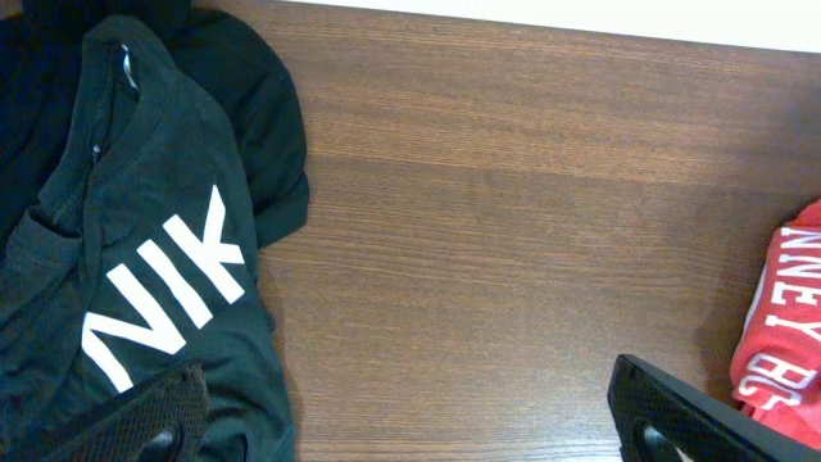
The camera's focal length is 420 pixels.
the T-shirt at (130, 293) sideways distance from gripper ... left 23 centimetres
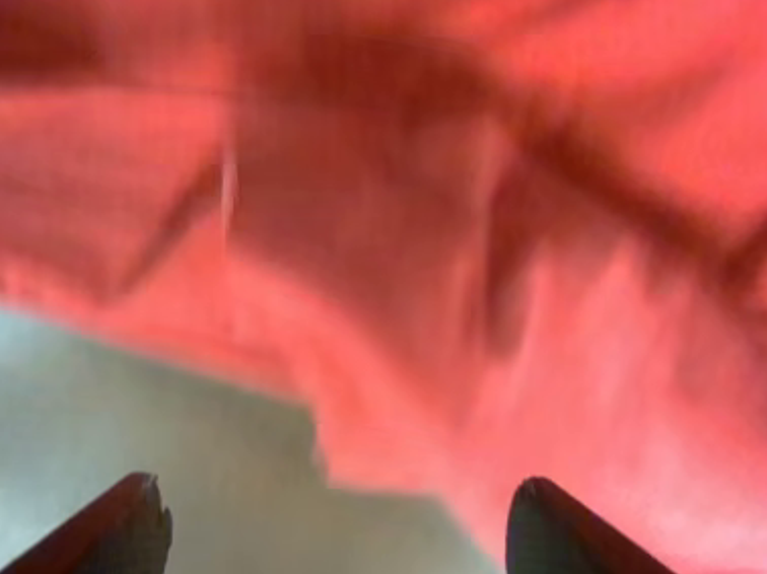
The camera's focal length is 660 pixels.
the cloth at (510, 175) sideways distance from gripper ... right 5 centimetres
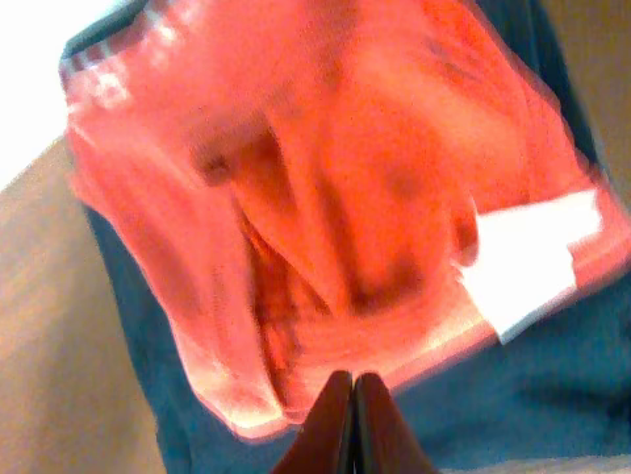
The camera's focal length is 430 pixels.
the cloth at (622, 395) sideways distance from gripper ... right 12 centimetres
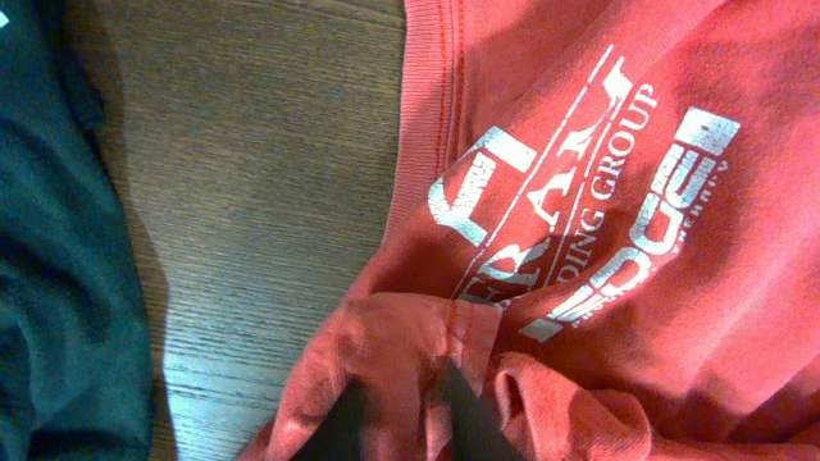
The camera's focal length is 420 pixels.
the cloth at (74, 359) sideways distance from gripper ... left 13 centimetres
